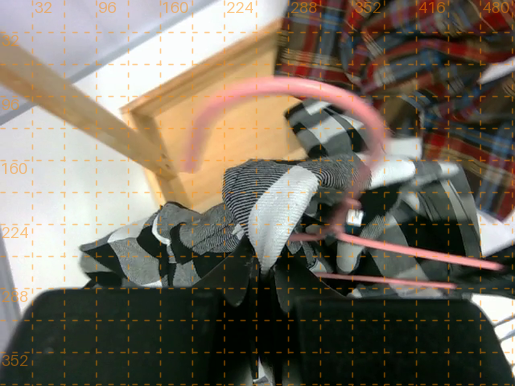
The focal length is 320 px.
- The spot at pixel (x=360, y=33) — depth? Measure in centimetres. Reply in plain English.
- It's 48.3 cm away.
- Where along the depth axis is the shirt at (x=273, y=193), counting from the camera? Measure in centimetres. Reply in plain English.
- Roughly 11.4 cm.
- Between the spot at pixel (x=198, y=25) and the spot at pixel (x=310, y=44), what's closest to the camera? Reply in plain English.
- Should be the spot at pixel (x=310, y=44).
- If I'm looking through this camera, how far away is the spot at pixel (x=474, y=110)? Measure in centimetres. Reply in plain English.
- Estimated at 39.0 cm.
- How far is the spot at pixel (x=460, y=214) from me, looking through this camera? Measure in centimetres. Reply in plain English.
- About 23.7 cm from the camera.
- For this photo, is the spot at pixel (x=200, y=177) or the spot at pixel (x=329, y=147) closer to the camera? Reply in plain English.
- The spot at pixel (x=329, y=147), it seems.
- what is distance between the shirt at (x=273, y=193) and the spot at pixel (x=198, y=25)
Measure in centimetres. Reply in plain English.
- About 60.7 cm, straight-line.
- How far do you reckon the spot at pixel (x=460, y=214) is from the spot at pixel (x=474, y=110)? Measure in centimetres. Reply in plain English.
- Close to 22.7 cm.
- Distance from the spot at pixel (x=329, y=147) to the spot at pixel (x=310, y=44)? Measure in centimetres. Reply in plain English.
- Roughly 20.0 cm.
